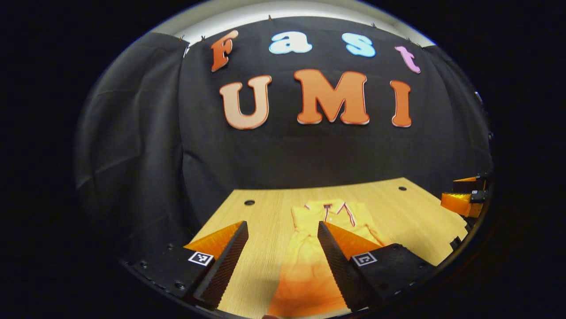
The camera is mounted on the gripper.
Prompt: Find the depth of the spot at column 240, row 181.
Response: 31.2 inches

Prompt: How far does the camera sit from the spot at column 185, row 71?
Response: 22.1 inches

Prompt: please estimate depth for the spot at column 319, row 213
Response: 20.8 inches

Prompt: Which is closest to the camera between the spot at column 180, row 180 and the spot at column 314, row 212?
Response: The spot at column 314, row 212

Prompt: Which is closer: the spot at column 367, row 224, the spot at column 312, row 95?
Response: The spot at column 367, row 224

